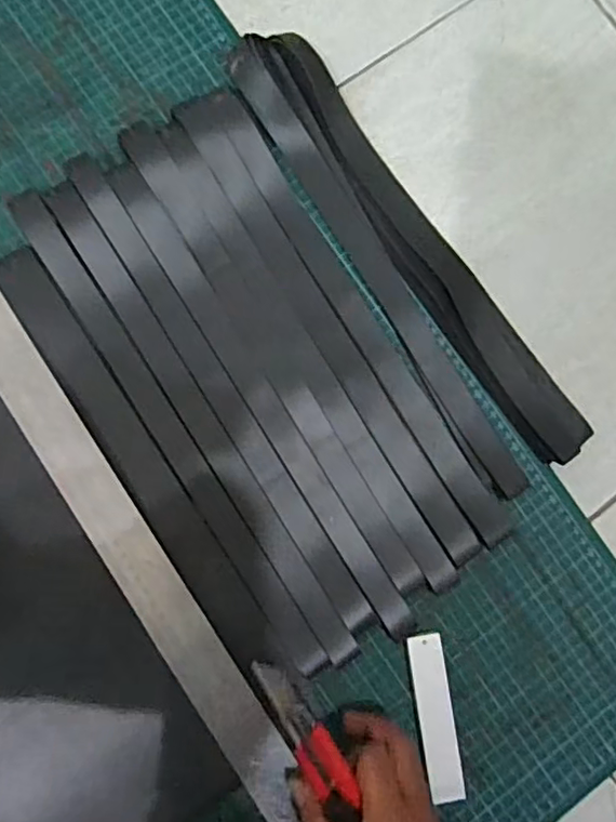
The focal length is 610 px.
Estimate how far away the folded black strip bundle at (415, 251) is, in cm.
47.3
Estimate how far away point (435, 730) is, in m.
0.447
